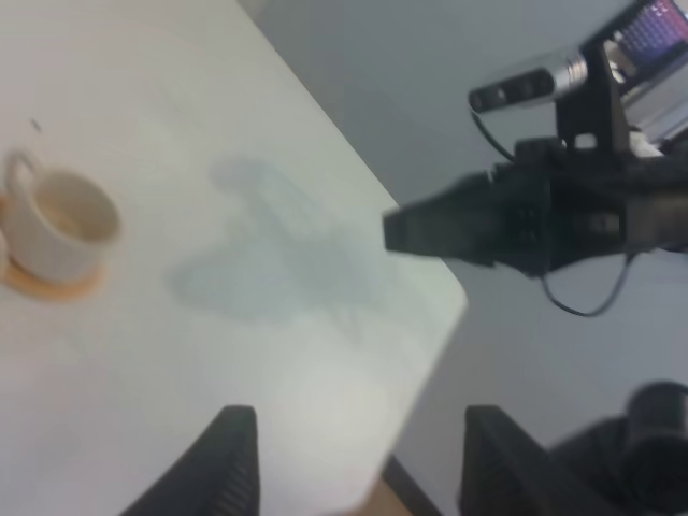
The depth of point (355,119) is 92.0 centimetres.
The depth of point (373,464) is 48.0 centimetres.
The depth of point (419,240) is 34.0 centimetres.
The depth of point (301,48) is 90.9 centimetres.
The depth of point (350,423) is 48.4 centimetres.
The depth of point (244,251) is 50.5 centimetres.
